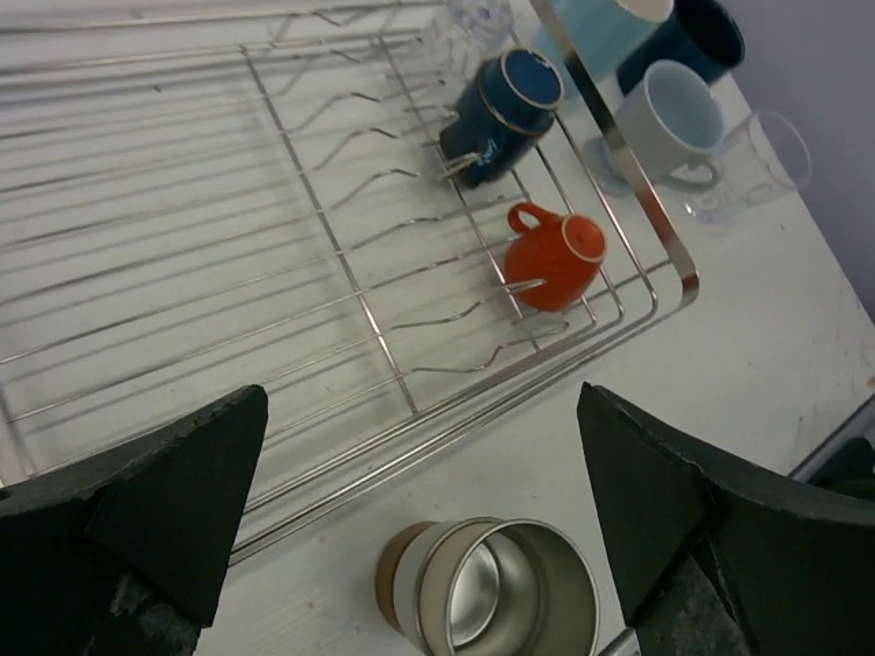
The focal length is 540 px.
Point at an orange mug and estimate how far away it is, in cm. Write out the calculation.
Position in the image: (561, 252)
Edge pixels: (538, 309), (561, 216)
Apparent size = sqrt((561 - 538)^2 + (309 - 216)^2) = 96 px
Physical size: about 6.8 cm
Distance from the camera = focal length * physical size / apparent size = 540 * 6.8 / 96 = 38.2 cm
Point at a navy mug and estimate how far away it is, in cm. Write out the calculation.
Position in the image: (506, 108)
Edge pixels: (450, 163), (550, 63)
Apparent size = sqrt((550 - 450)^2 + (163 - 63)^2) = 141 px
Physical size: about 9.5 cm
Distance from the camera = focal length * physical size / apparent size = 540 * 9.5 / 141 = 36.4 cm
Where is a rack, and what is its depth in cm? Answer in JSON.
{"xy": [235, 212], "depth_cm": 35.1}
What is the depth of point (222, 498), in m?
0.119
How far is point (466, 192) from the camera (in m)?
0.430
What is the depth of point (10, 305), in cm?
28.5
